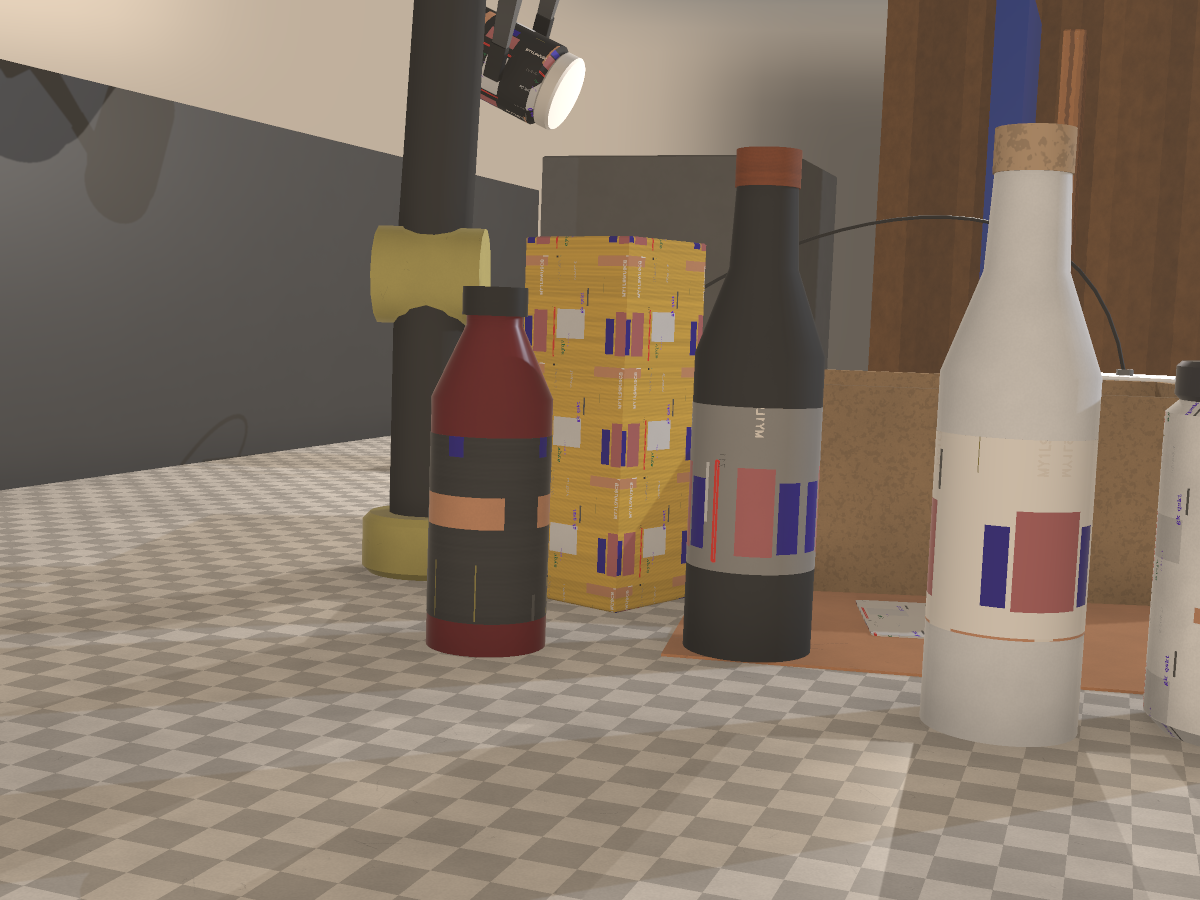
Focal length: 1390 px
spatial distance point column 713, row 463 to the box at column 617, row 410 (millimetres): 103
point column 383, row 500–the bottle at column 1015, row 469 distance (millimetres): 691
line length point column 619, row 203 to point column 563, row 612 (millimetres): 2505
